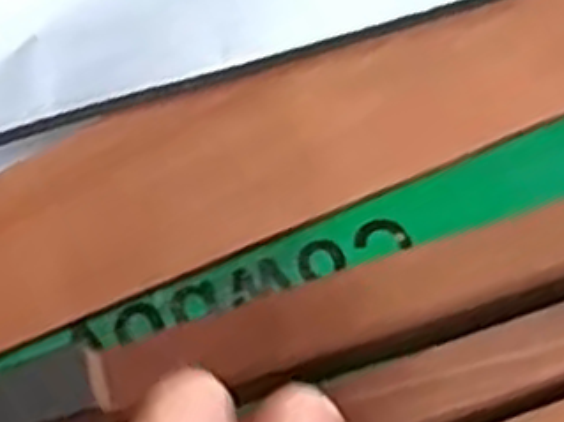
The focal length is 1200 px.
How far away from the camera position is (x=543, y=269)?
0.28 m

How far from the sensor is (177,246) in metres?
0.33

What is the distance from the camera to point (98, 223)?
32.6 cm

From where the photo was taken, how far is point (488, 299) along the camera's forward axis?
28.2cm

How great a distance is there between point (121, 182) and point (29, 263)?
0.03 meters

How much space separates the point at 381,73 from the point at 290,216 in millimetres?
49

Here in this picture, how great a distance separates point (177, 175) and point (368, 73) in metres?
0.06

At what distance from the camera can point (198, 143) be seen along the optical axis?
331 mm

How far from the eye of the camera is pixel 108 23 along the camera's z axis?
343 millimetres

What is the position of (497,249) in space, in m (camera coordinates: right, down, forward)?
(0.051, 0.009, 0.284)

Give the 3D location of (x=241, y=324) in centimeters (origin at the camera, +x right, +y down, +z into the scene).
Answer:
(-1.0, 2.7, 28.7)

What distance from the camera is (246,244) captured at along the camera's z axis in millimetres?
328

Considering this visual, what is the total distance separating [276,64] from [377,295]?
7.8cm

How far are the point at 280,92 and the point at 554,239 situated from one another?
0.09 metres

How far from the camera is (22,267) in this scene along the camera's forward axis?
1.061 feet

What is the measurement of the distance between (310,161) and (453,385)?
0.08 metres

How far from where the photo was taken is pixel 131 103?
32.3 cm

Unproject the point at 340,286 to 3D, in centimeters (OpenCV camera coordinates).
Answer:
(1.4, 1.8, 28.8)
